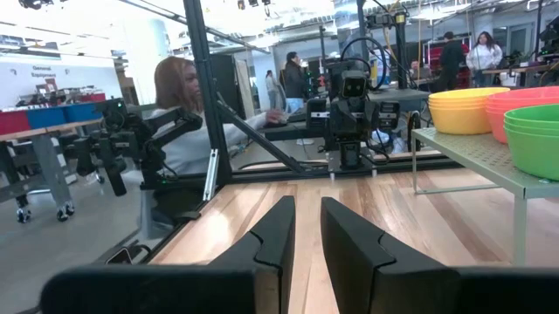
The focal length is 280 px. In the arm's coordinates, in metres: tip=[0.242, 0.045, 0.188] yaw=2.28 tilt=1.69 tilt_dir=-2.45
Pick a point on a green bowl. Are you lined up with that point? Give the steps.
Green bowl: pixel (534, 148)
Where the gripper would land if lowered straight down: below the image
Gap right in the image ≈ 0.226 m
Gap up in the image ≈ 0.157 m
Image right, in the arm's axes = (cos(yaw), sin(yaw)) = (cos(2.28), sin(2.28)) = (-0.651, 0.759)
Image up, in the arm's axes = (-sin(yaw), cos(yaw)) = (-0.759, -0.651)
Move = gap right × image right + gap up × image up = 0.226 × (-0.651, 0.759) + 0.157 × (-0.759, -0.651) = (-0.266, 0.069) m
Goal = tip + move = (0.242, 0.045) + (-0.266, 0.069) = (-0.024, 0.114) m
Length of the move = √((-0.266)² + 0.069²) = 0.275 m
Lined up (within 0.02 m)? 0.275 ≥ 0.02, so no
